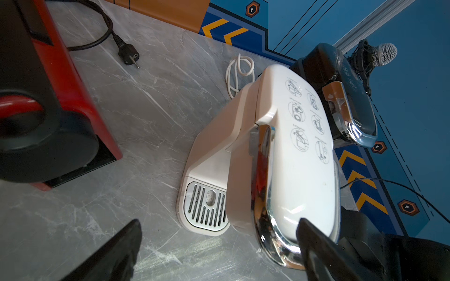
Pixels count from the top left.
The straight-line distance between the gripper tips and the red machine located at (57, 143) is 13 cm.
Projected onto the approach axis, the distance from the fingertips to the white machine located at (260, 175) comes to 4 cm.
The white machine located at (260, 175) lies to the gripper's right.
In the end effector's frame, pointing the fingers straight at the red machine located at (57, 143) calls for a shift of 12 cm to the left and 3 cm up.
